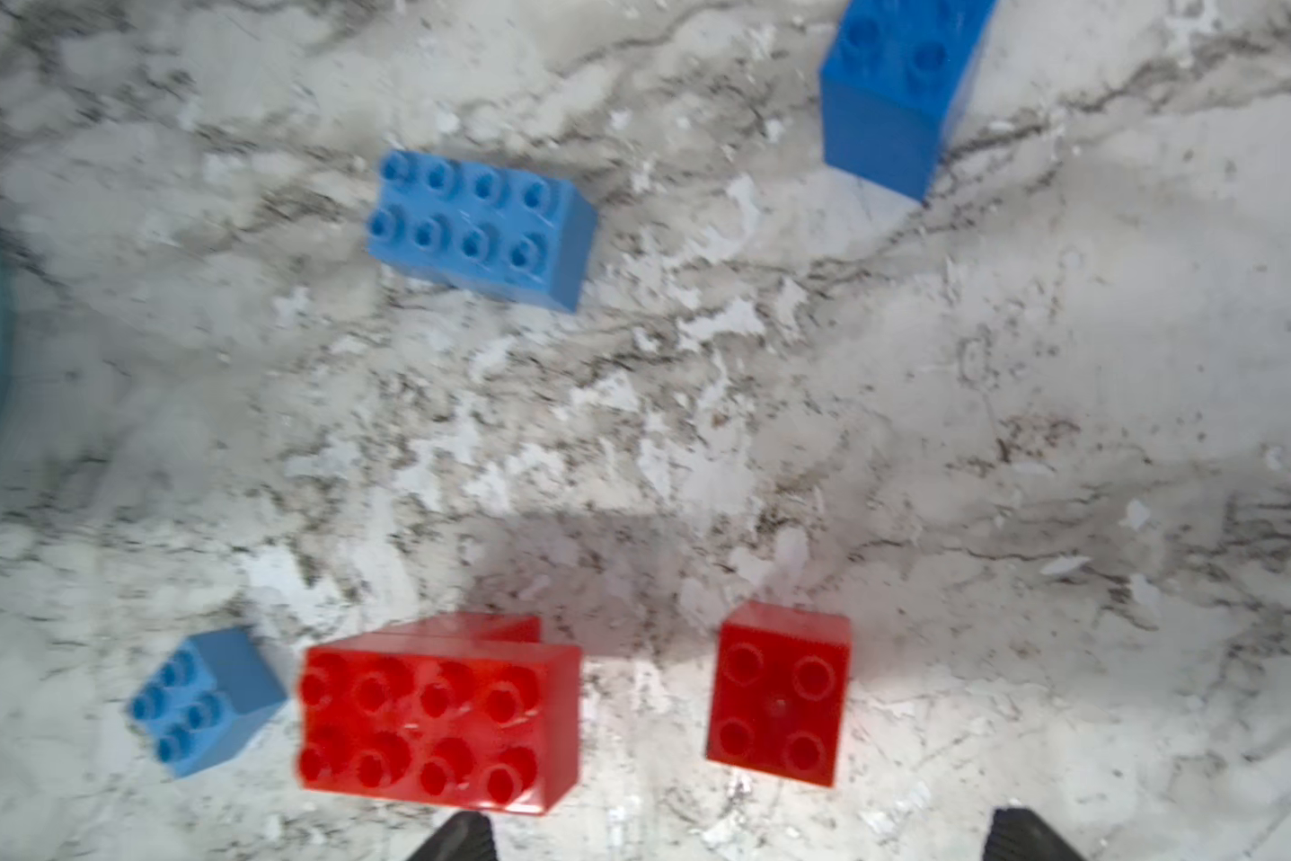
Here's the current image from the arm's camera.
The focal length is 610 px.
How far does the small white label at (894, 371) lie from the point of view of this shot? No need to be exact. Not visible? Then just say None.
None
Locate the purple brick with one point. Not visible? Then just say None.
None
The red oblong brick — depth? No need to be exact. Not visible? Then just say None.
I'd say 14 cm.
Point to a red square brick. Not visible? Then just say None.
(778, 691)
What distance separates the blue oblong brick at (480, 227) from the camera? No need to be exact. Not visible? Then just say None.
Depth: 18 cm.
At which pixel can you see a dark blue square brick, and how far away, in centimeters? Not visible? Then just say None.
(908, 74), 14 cm
